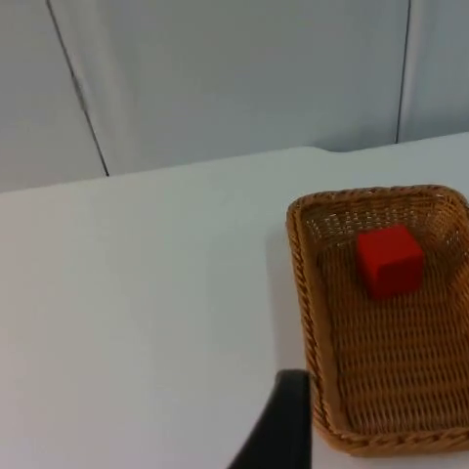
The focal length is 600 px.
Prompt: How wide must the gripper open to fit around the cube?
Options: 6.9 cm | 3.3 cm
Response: 6.9 cm

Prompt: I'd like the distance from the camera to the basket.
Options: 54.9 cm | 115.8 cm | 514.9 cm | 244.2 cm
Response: 54.9 cm

